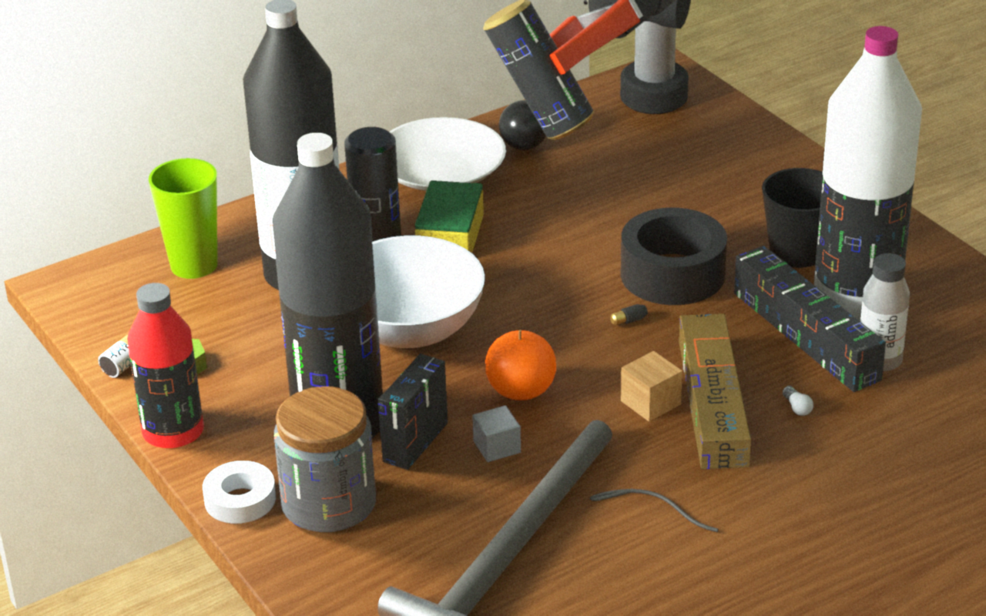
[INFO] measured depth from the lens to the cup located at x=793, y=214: 2.16 m
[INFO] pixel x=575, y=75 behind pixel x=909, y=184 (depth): 0.76 m
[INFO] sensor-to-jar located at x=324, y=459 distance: 1.84 m
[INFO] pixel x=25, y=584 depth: 2.71 m
